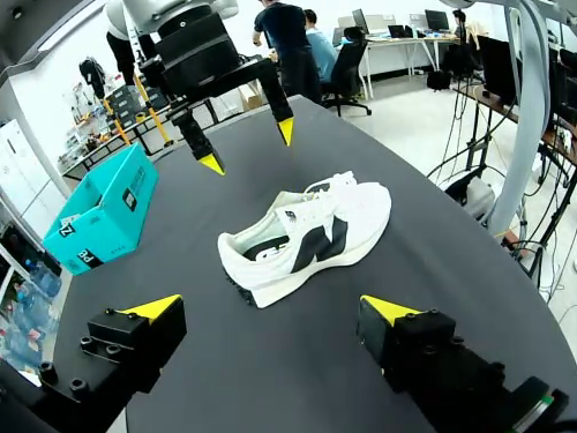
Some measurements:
the sneaker located at [309, 238] depth estimate ... 0.3 meters
pixel [373, 32] observed depth ... 2.7 meters
straight-line distance the teal box located at [107, 208] to the sneaker located at [309, 238] ... 0.5 meters
the teal box located at [107, 208] distance from lens ... 0.5 meters
depth to pixel [380, 113] ... 2.4 meters
pixel [371, 66] depth estimate ... 3.2 meters
nearer of pixel [426, 104] and pixel [267, 88] ... pixel [267, 88]
